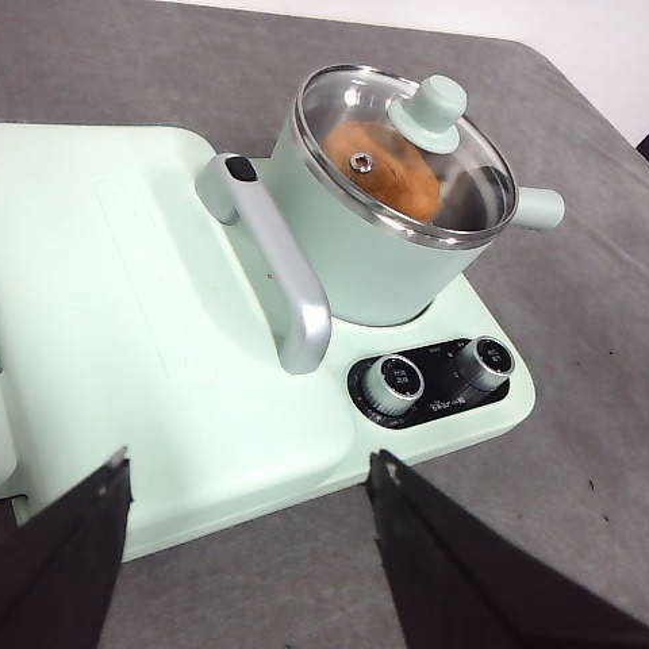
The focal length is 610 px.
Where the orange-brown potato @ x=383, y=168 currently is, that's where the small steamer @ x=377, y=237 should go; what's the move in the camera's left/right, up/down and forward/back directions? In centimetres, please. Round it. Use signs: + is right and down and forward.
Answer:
(1, -5, 2)
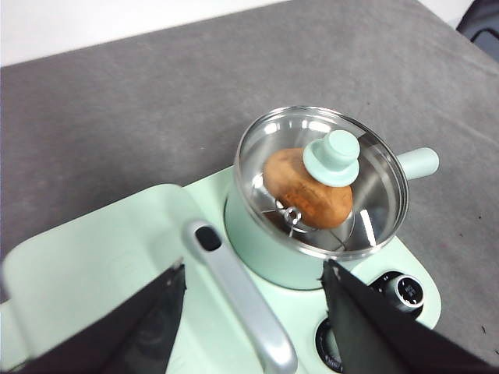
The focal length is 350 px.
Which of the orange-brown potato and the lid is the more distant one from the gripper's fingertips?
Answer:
lid
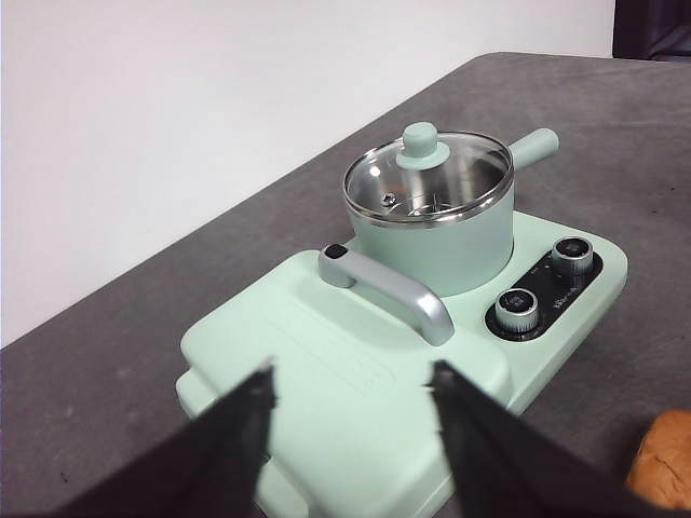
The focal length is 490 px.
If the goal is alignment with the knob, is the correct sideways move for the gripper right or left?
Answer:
right
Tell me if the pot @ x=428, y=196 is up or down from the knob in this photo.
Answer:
up
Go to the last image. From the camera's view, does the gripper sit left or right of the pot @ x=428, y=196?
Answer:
left
